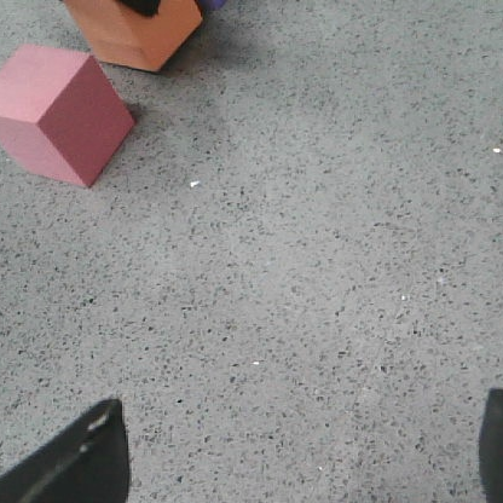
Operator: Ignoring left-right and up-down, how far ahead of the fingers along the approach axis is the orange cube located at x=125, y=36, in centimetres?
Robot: 34.1
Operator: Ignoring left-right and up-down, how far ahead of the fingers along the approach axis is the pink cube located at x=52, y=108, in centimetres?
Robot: 26.0
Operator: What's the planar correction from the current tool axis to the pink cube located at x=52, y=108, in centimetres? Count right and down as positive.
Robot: [-14.9, -4.0]
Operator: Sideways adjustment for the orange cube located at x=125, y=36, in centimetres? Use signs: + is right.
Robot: -12.6
